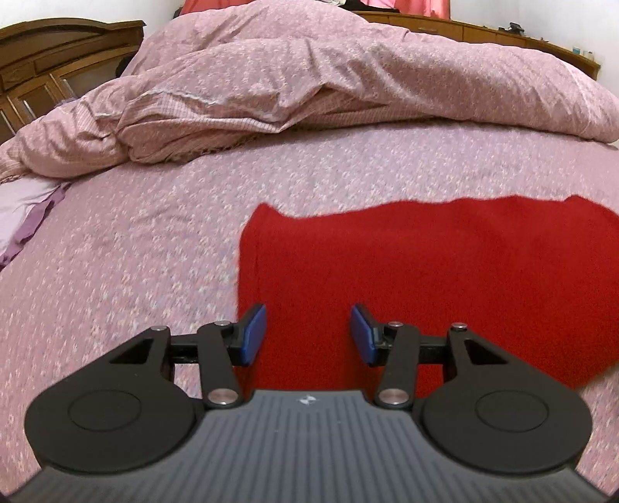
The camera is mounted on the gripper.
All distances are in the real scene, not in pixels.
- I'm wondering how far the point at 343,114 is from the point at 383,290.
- ~378 millimeters
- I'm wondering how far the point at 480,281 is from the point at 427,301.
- ~47 millimeters
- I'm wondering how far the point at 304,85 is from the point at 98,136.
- ~441 millimeters
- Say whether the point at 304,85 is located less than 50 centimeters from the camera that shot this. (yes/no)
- Yes.
